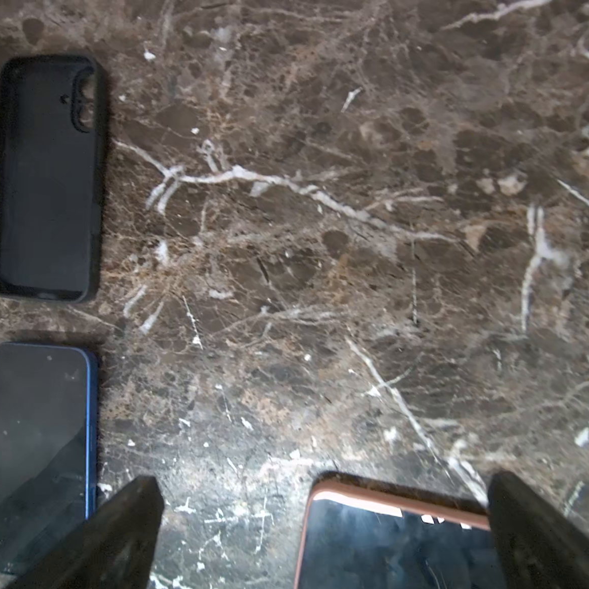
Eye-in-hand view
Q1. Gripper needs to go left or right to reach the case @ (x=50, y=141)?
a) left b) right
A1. a)

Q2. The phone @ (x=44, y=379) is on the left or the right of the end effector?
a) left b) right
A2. a)

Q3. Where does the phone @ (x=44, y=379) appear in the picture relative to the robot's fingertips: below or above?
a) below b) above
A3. b)

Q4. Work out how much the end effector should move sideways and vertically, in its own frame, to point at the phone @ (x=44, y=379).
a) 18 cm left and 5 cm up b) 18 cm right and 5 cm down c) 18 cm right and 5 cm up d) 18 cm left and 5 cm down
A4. d)

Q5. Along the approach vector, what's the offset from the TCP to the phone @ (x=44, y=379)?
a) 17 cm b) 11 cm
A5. b)

